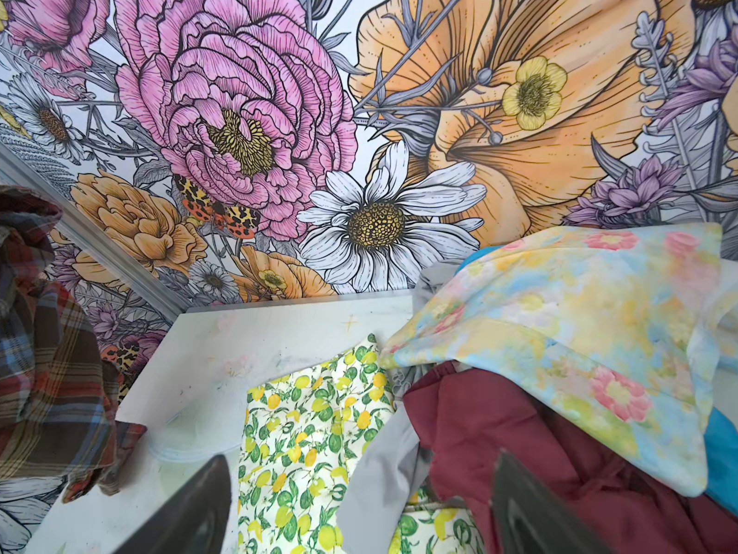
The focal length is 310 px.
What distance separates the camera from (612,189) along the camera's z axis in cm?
38.5

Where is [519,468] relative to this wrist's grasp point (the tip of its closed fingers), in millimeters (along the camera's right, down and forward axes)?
(42, -9, -13)

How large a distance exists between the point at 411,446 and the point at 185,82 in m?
0.51

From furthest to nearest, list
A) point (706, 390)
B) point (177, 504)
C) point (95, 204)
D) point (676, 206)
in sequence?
point (95, 204), point (676, 206), point (706, 390), point (177, 504)

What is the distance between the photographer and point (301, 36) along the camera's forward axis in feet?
1.14

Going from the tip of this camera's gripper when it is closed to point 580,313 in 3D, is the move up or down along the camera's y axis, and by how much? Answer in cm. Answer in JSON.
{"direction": "up", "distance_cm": 2.4}

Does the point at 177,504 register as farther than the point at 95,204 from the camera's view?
No

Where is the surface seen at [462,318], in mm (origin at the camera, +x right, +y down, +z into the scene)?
(102, 44, 341)

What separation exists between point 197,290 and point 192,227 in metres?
0.22

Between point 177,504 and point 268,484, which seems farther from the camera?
point 268,484

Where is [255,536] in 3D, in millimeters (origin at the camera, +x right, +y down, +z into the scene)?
(-144, 306, 371)

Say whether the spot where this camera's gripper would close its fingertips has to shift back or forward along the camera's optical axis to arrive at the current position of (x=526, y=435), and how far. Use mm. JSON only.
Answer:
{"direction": "forward", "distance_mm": 172}

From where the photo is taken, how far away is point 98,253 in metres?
0.69

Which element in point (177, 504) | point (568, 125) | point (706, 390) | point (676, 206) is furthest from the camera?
point (676, 206)

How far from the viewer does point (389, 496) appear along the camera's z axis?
0.31m

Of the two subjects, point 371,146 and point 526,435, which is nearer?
point 526,435

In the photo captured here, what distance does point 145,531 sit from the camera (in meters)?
0.06

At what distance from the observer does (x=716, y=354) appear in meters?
0.28

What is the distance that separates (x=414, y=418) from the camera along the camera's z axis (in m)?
0.28

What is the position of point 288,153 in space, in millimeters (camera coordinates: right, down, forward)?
(-118, -164, 452)

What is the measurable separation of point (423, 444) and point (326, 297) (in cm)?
40.2

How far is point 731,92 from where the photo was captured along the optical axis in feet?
1.00

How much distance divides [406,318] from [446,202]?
0.605ft

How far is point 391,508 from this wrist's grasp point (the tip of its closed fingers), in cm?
26.4

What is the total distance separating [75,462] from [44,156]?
52.5 cm

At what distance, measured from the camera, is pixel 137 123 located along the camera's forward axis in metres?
0.47

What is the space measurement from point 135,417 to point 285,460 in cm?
40.9
